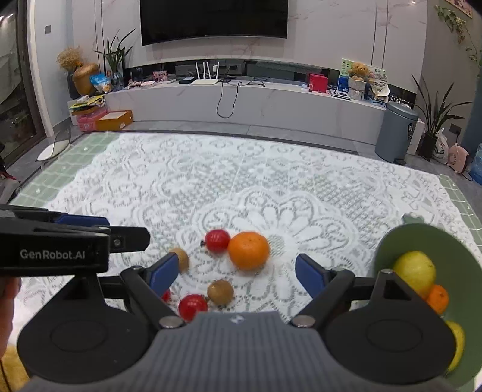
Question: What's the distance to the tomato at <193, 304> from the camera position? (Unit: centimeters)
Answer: 20.4 cm

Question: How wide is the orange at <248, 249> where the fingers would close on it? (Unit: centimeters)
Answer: 4.6 cm

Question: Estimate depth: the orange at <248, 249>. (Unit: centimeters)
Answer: 24.5 cm

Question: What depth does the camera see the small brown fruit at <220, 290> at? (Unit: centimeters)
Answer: 21.9 cm

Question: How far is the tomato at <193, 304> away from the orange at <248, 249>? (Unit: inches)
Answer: 3.3 in

